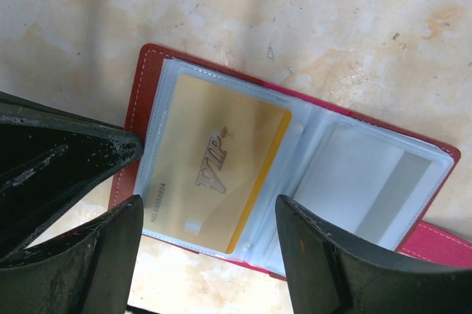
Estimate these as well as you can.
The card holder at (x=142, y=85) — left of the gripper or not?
Yes.
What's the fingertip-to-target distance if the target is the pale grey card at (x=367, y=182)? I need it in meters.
0.080 meters.
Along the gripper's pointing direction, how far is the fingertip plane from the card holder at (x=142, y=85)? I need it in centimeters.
3.8 centimeters.
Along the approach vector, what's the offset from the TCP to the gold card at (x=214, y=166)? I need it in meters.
0.012 meters.
